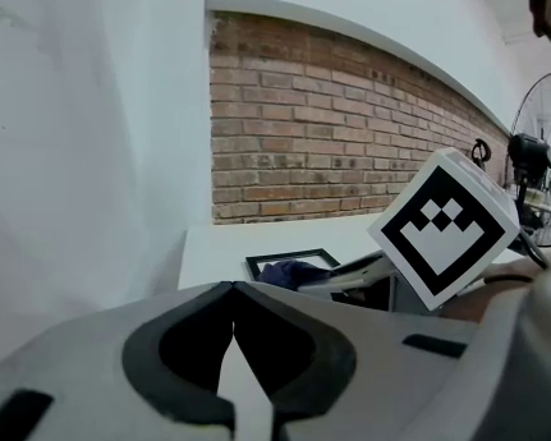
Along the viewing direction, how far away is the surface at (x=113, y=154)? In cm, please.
22.8cm
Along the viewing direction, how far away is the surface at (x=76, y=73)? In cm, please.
10.1cm
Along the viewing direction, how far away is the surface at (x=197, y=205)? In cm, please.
44.7cm
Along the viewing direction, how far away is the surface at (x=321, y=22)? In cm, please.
48.1cm
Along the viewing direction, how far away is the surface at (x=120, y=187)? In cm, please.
26.7cm
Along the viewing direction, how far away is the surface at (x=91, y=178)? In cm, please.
17.3cm
